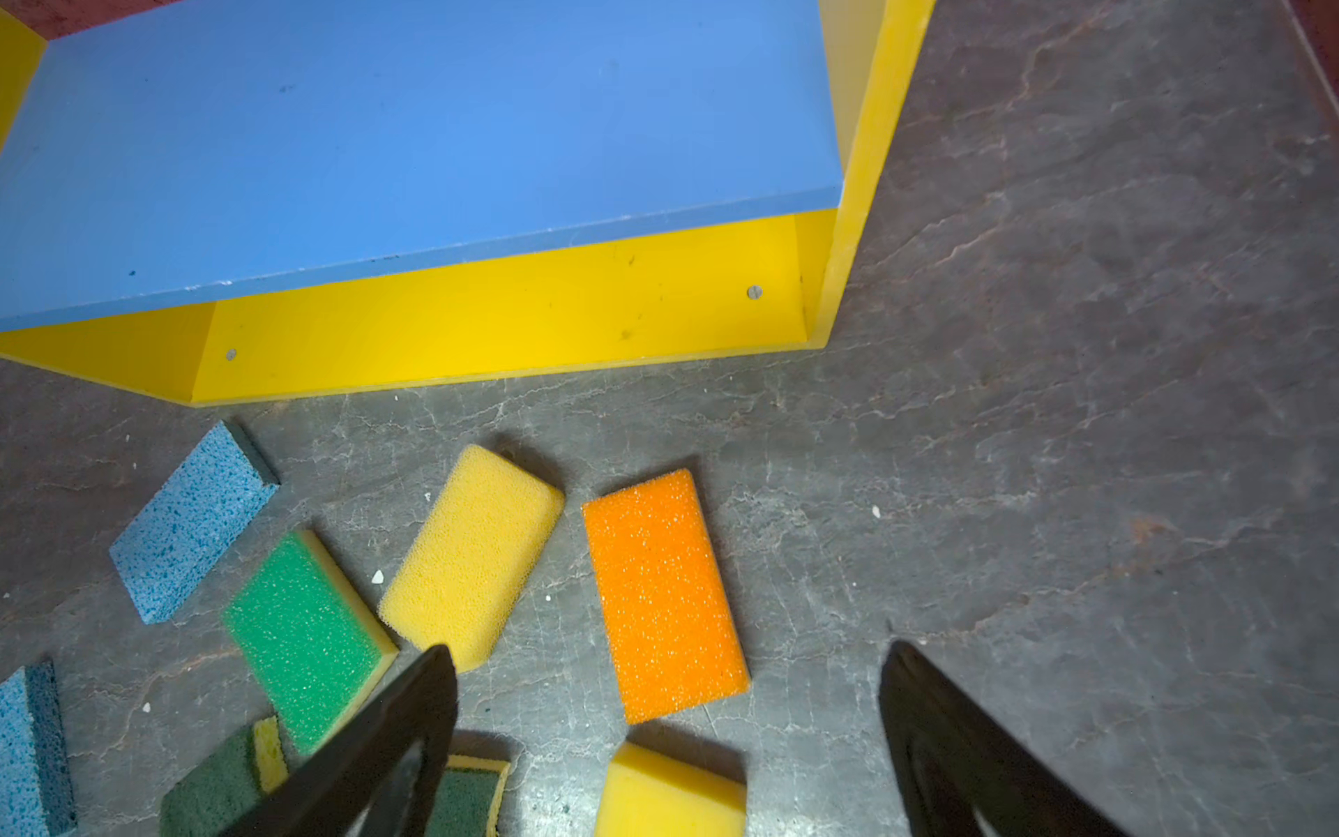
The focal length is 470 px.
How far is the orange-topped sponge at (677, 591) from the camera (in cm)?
26.6
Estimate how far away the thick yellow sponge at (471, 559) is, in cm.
29.8
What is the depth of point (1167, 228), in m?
0.28
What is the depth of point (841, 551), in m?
0.27
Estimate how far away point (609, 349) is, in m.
0.32
